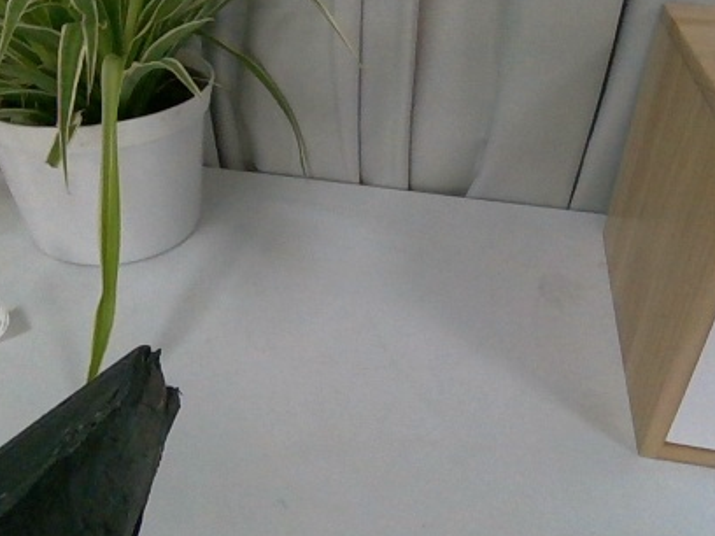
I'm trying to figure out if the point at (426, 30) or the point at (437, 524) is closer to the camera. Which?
I'd say the point at (437, 524).
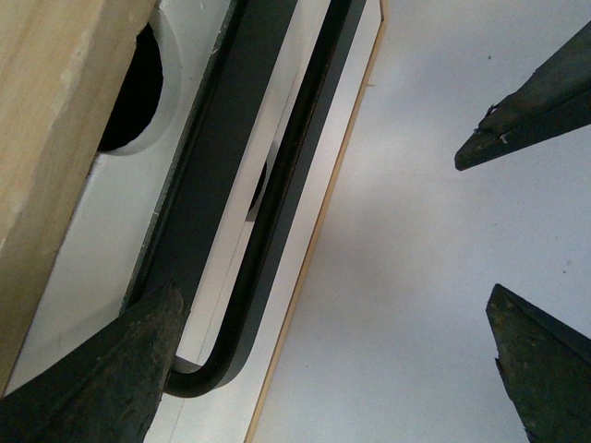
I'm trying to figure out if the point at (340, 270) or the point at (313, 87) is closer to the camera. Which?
I'd say the point at (313, 87).
